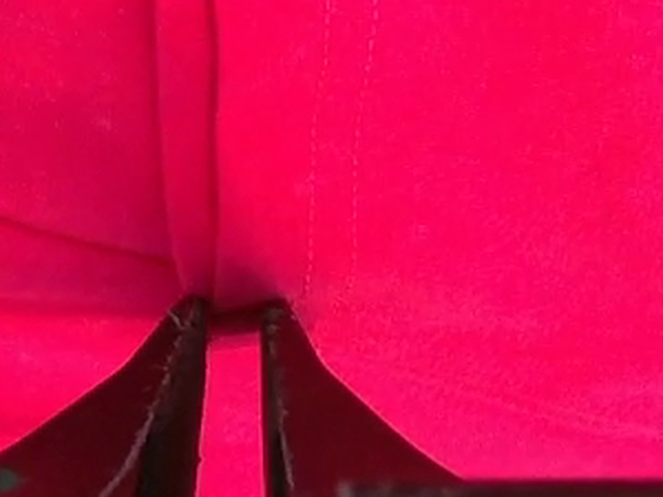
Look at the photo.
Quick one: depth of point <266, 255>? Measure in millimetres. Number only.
140
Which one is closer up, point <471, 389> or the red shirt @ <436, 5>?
red shirt @ <436, 5>
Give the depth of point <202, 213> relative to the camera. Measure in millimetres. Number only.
135
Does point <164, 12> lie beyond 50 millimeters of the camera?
Yes.
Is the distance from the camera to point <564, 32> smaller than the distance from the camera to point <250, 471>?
Yes.
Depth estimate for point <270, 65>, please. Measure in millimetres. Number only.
121
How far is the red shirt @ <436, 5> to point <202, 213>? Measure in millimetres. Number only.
47
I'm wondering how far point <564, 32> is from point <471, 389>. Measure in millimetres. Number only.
69
